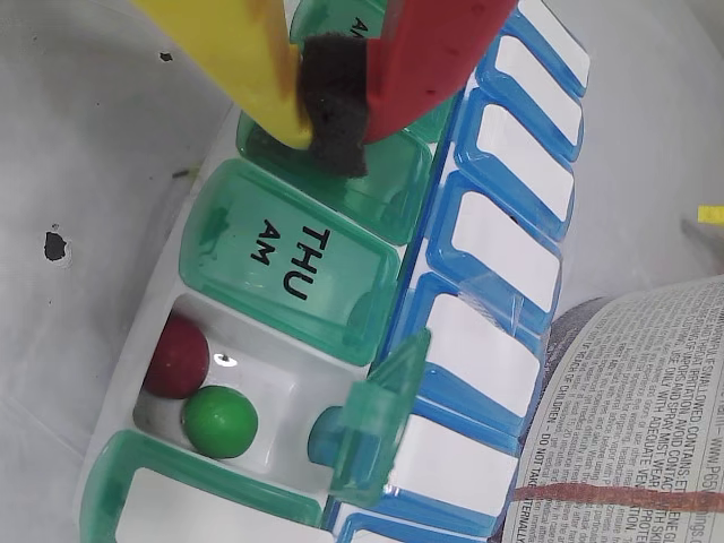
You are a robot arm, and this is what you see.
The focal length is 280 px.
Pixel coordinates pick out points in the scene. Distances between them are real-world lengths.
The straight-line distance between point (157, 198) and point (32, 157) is 5.7 centimetres.
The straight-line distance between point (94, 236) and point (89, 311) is 3.6 centimetres.
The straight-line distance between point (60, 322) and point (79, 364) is 2.2 centimetres.
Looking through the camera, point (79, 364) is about 13.0 centimetres away.
